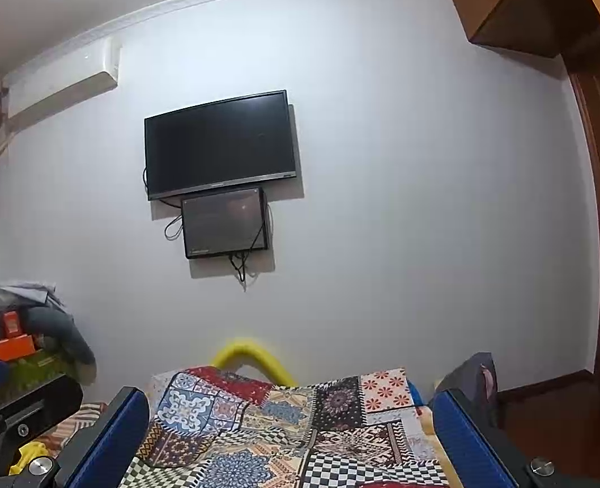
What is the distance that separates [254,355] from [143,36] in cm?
193.0

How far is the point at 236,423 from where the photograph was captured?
746 millimetres

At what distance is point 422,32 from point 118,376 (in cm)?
255.8

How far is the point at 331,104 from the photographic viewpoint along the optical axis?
64.15 inches

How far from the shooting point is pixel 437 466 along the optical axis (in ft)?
1.651

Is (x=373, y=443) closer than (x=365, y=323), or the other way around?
(x=373, y=443)

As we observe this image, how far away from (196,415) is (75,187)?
1.578 meters

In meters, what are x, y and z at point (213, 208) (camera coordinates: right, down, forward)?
(-0.391, -0.167, 1.573)

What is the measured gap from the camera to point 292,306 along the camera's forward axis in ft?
5.338

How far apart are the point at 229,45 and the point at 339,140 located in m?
0.804

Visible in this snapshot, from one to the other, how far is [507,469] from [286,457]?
560mm

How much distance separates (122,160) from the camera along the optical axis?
5.491 feet

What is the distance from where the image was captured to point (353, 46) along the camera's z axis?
1628mm

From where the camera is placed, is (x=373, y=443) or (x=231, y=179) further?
(x=231, y=179)

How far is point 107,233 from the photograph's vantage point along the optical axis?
1670 millimetres

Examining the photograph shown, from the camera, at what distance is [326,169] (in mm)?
1627

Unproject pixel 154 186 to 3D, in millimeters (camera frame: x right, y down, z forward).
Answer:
(-698, -295, 1588)

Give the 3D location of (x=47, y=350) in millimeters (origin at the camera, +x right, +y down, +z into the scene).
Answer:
(-1318, 504, 1414)

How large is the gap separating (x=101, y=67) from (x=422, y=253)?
1.973 metres

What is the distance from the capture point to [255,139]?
1.571 m
